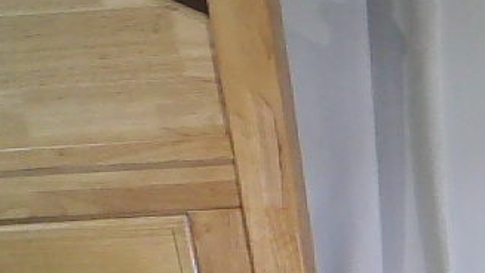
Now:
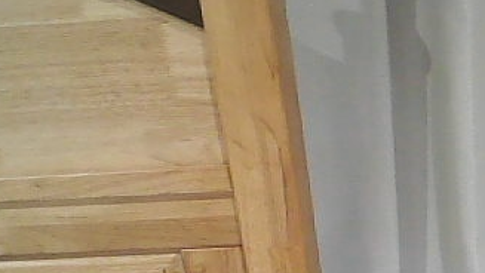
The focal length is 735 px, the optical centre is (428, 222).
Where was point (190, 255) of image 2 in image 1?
[196, 216]
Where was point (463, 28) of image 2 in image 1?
[434, 15]
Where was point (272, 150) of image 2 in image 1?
[268, 121]
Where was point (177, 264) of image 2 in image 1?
[184, 225]
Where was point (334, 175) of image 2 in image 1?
[322, 148]
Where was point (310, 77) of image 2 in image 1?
[300, 60]
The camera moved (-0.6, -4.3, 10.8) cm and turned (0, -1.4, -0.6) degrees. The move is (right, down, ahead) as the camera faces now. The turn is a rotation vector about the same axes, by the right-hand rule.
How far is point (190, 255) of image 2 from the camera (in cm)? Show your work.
Same point in image 1: (196, 216)
Lens distortion: small
Without the rotation = (196, 216) rotated by (0, 1.4, 0.6) degrees = (216, 214)
Parallax in y = 214 − 255 = -41 px
Pixels from centre = 214 − 222 = -8 px
Depth = (focal length × move down − pixels from centre × move ahead) / parallax = (735 × (-4.3) − (-8) × 10.8) / (-41) = (-3160.5 − (-86.4)) / (-41) = -3074.1 / (-41) = 75.0 cm
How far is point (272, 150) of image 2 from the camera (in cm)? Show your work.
Same point in image 1: (268, 121)
Lens distortion: small
Without the rotation = (268, 121) rotated by (0, 1.4, 0.6) degrees = (288, 120)
Parallax in y = 120 − 150 = -30 px
Pixels from centre = 120 − 222 = -102 px
Depth = (focal length × move down − pixels from centre × move ahead) / parallax = (735 × (-4.3) − (-102) × 10.8) / (-30) = (-3160.5 − (-1101.6)) / (-30) = -2058.9 / (-30) = 68.6 cm
